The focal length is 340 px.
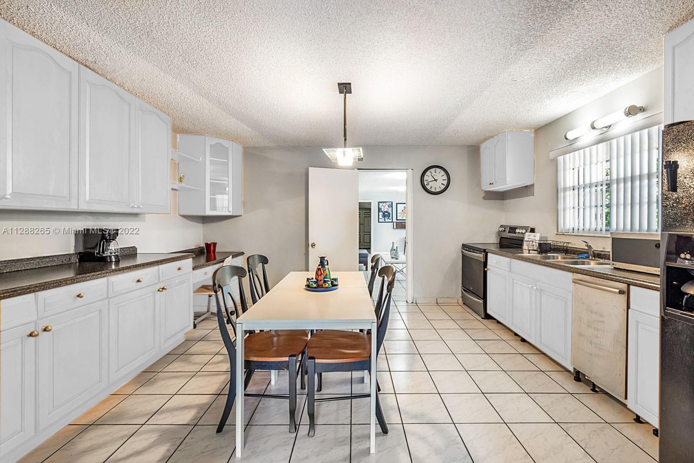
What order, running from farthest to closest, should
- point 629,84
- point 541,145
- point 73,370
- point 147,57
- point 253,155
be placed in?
point 253,155
point 541,145
point 629,84
point 147,57
point 73,370

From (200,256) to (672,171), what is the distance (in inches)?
177

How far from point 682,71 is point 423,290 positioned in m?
3.73

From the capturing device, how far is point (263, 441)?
1884 mm

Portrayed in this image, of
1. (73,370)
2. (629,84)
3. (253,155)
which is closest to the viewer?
(73,370)

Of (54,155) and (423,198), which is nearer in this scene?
(54,155)

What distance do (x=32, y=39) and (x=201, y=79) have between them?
97 centimetres

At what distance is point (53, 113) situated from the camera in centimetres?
208

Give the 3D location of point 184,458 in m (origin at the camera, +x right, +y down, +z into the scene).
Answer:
(-0.83, 1.16, 1.74)

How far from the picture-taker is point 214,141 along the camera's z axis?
434 cm

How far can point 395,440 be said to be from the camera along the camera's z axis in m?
1.88

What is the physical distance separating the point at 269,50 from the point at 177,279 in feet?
6.81

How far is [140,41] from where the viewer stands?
2107mm

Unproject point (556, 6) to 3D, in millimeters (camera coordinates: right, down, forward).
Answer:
(1096, -1176, 1779)

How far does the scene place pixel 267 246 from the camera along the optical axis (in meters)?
5.00

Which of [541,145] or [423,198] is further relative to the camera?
[423,198]

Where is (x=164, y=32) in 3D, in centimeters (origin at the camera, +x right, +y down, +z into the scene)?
(-108, -118, 201)

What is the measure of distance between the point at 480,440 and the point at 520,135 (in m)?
3.53

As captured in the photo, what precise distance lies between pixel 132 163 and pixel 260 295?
172 cm

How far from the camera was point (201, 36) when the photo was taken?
2051mm

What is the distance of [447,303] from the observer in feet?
16.3

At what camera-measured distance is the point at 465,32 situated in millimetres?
2002

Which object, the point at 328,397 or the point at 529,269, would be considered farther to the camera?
the point at 529,269
